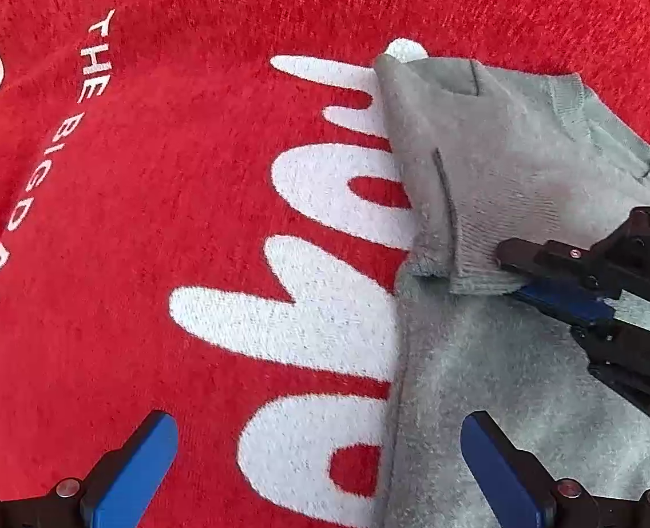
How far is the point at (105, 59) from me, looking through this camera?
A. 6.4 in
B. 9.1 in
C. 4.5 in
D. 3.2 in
B

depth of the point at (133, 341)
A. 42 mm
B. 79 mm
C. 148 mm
C

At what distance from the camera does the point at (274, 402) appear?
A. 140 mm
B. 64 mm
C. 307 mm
A

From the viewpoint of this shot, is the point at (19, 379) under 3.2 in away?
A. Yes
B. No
B

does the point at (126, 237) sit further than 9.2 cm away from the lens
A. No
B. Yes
B

